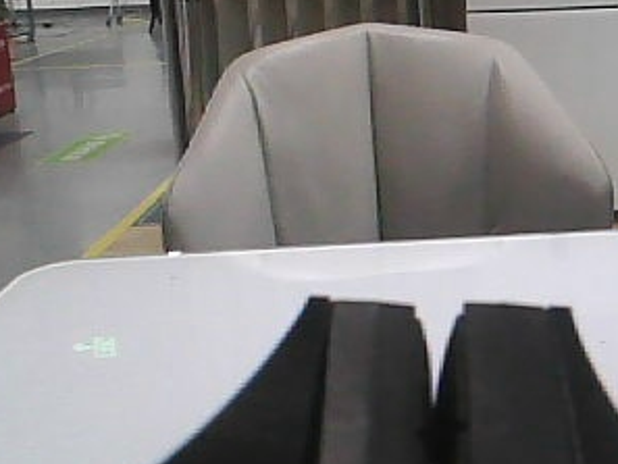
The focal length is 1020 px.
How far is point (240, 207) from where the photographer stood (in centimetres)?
111.3

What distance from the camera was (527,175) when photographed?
1104mm

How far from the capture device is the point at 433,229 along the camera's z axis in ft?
3.836

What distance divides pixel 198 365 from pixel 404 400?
61.9 centimetres

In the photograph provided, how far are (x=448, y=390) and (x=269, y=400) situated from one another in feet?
0.062

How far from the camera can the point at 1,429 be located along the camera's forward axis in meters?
0.647

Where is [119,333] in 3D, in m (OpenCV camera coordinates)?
(-0.135, 0.072, 0.775)

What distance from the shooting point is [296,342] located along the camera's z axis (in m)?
0.108

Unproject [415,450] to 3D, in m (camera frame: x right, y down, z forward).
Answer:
(0.009, 0.019, 0.091)

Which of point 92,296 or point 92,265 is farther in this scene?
point 92,265

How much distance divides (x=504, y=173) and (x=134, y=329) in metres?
0.502

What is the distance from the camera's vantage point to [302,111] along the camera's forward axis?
116.2cm

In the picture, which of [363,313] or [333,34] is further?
[333,34]

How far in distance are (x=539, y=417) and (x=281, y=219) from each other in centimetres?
105.8

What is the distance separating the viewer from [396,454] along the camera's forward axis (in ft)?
0.296

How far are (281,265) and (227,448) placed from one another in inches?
31.65

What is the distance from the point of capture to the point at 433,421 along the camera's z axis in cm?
9.8

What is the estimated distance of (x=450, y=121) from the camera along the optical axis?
1.153 metres

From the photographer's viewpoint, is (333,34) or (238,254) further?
(333,34)

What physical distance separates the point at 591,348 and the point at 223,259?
36.5 cm

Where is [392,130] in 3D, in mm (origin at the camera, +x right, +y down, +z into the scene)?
(96, -118, 1180)

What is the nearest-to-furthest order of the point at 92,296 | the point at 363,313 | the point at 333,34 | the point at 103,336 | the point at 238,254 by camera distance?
the point at 363,313, the point at 103,336, the point at 92,296, the point at 238,254, the point at 333,34

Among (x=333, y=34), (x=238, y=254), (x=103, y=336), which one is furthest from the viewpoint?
(x=333, y=34)
